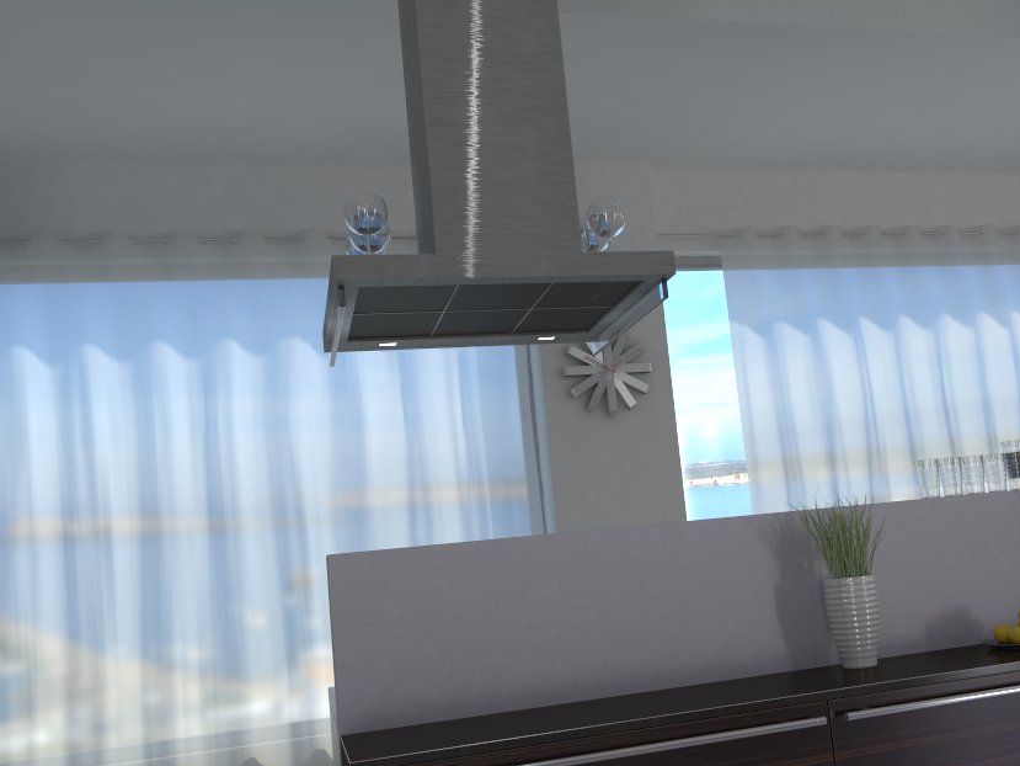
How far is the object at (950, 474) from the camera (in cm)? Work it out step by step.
Opposite edges: (947, 457), (951, 495)
True size ≈ 12.0 cm
Size in pixels = √((951 - 947)² + (495 - 457)²) = 38 px
Focal length ≈ 1090 px
Depth = focal length × true size / size in pixels = 1090 × 12.0 / 38 = 344.2 cm
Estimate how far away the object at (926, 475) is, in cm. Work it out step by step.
Opposite edges: (925, 459), (929, 497)
True size ≈ 11.9 cm
Size in pixels = √((929 - 925)² + (497 - 459)²) = 38 px
Depth = focal length × true size / size in pixels = 1090 × 11.9 / 38 = 341.3 cm
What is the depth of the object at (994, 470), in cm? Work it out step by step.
Opposite edges: (992, 453), (996, 491)
True size ≈ 11.9 cm
Size in pixels = √((996 - 992)² + (491 - 453)²) = 38 px
Depth = focal length × true size / size in pixels = 1090 × 11.9 / 38 = 341.3 cm
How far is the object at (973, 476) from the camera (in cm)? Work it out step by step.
Opposite edges: (970, 455), (974, 493)
True size ≈ 11.9 cm
Size in pixels = √((974 - 970)² + (493 - 455)²) = 38 px
Depth = focal length × true size / size in pixels = 1090 × 11.9 / 38 = 341.3 cm
